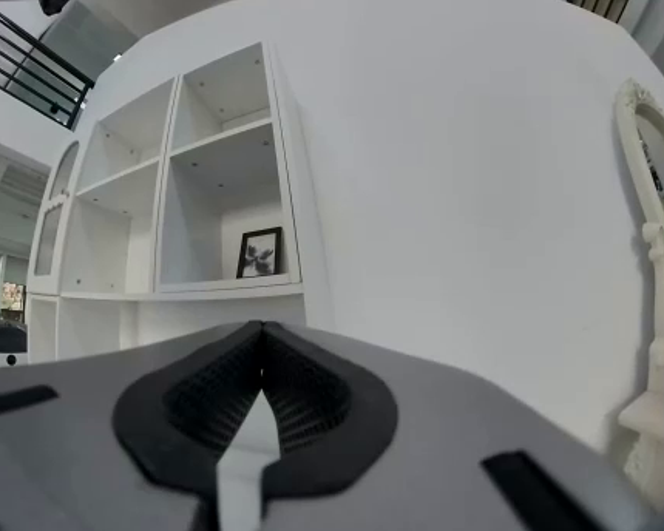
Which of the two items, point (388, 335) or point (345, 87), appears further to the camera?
point (345, 87)

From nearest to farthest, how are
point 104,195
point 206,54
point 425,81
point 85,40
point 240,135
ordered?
point 240,135
point 104,195
point 425,81
point 206,54
point 85,40

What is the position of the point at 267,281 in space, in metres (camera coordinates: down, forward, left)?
(0.026, 0.343, 0.094)

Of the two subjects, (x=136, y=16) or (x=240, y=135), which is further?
(x=136, y=16)

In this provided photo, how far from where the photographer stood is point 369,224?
572 millimetres

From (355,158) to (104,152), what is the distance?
0.870 metres

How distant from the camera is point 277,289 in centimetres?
34.1

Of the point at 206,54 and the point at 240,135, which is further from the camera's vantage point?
the point at 206,54

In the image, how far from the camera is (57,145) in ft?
3.049

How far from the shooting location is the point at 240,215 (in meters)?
0.605

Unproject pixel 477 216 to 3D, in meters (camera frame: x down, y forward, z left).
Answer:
(-0.099, 0.536, -0.352)

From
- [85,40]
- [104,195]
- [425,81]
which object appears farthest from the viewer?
[85,40]

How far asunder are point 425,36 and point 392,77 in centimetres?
26.8

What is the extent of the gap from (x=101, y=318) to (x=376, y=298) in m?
0.801

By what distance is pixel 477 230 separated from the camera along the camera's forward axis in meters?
0.534

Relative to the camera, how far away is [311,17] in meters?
0.681

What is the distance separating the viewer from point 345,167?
1.942 ft

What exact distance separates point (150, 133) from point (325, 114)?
0.658 meters

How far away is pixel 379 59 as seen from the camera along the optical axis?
1.996ft

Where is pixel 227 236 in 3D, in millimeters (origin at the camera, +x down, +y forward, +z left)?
(-73, 602, 288)

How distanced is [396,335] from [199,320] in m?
0.534

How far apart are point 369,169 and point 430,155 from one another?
16.3 centimetres

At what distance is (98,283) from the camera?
1.666ft
